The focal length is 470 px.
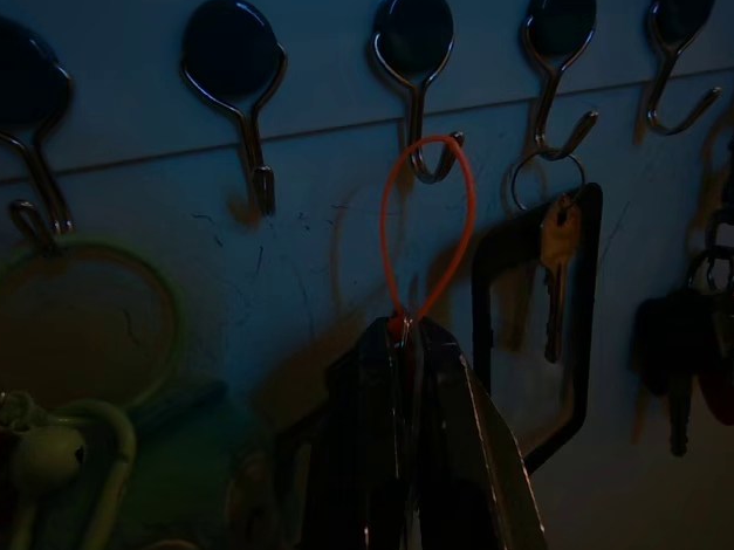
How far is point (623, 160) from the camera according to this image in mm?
156

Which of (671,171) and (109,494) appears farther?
(671,171)

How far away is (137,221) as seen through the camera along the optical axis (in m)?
0.101

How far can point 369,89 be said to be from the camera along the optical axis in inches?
4.37

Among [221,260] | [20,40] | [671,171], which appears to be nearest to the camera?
[20,40]

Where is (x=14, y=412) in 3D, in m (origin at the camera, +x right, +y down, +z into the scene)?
(-0.066, 0.026, 0.086)

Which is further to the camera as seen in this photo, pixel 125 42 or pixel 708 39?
pixel 708 39

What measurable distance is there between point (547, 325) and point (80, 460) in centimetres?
13.3

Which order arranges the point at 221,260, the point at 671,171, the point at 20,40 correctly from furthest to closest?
the point at 671,171 → the point at 221,260 → the point at 20,40

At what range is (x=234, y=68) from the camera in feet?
0.313

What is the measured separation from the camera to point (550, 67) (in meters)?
0.126

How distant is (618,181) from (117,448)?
0.166 metres

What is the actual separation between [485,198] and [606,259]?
6.6 cm

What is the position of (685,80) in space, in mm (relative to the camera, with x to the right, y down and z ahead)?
(105, -64, 151)

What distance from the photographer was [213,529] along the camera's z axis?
0.094 m

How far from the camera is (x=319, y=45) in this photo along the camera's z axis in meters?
0.102

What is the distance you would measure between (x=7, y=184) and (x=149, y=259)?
0.029m

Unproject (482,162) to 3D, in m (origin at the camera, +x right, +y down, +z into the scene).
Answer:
(0.033, -0.032, 0.133)

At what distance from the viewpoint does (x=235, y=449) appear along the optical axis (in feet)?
0.337

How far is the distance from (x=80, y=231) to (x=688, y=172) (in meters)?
0.197

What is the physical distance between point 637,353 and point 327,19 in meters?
0.184

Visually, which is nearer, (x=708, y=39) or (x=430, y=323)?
(x=430, y=323)

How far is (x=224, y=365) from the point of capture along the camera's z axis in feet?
0.398
